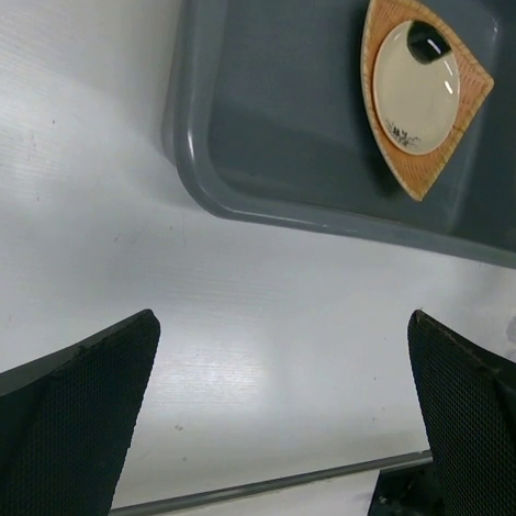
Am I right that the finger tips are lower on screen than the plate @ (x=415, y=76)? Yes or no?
Yes.
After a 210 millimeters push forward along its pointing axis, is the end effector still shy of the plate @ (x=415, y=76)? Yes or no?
yes
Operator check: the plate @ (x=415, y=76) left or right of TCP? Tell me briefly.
Right, I think.
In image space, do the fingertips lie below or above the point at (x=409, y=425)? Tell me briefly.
In the image, the fingertips are above the point at (x=409, y=425).
